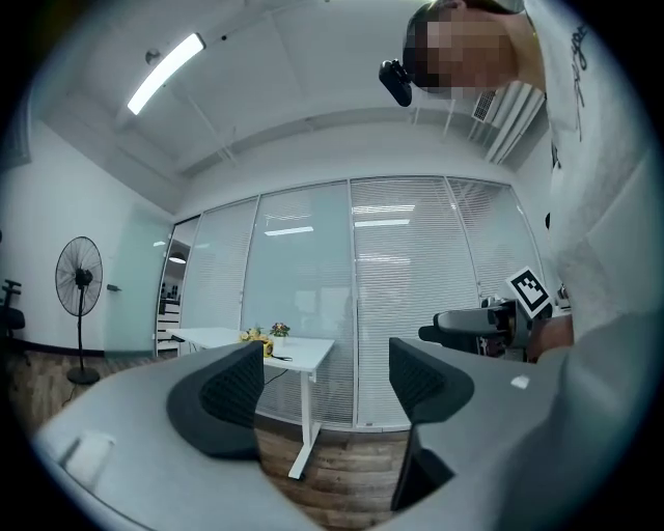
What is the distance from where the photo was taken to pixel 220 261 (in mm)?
1583

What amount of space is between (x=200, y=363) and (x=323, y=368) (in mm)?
1340

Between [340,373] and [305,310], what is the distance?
589 mm

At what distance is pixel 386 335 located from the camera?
1.108 m

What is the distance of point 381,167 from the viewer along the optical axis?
60.73 inches

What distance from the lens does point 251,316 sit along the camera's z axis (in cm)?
133.9

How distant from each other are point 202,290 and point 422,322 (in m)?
2.270

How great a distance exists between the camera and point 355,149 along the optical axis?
168.4 cm

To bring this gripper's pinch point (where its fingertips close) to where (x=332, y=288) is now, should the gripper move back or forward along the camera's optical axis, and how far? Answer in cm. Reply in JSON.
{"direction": "forward", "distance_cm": 117.6}

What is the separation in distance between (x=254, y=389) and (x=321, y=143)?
247.3cm

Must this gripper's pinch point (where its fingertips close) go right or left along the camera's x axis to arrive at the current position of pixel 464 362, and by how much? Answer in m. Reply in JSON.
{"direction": "right", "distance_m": 0.043}

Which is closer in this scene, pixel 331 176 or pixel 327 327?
pixel 327 327

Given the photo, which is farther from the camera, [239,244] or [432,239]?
[239,244]

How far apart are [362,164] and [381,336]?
177.0 centimetres

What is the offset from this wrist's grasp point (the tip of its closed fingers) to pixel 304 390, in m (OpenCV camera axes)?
(-0.175, 0.694, 0.666)

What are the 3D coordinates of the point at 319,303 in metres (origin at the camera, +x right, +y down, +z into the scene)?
(-0.112, 0.319, 1.272)

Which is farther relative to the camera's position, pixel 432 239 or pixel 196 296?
pixel 196 296

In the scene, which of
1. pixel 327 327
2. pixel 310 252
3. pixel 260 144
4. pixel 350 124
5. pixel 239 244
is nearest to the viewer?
pixel 327 327

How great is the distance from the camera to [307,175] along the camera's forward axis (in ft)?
5.469

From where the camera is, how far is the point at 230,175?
1995 mm

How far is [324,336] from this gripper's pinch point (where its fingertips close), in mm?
1204

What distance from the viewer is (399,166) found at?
1.510 m

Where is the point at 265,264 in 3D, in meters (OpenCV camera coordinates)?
(-0.661, 0.001, 1.461)

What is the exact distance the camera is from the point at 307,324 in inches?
48.85

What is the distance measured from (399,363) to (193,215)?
301.2cm

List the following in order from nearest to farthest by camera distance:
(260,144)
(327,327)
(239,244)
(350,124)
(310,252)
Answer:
1. (327,327)
2. (310,252)
3. (239,244)
4. (350,124)
5. (260,144)

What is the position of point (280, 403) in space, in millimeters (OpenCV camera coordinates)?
(-470, 1262, 1100)
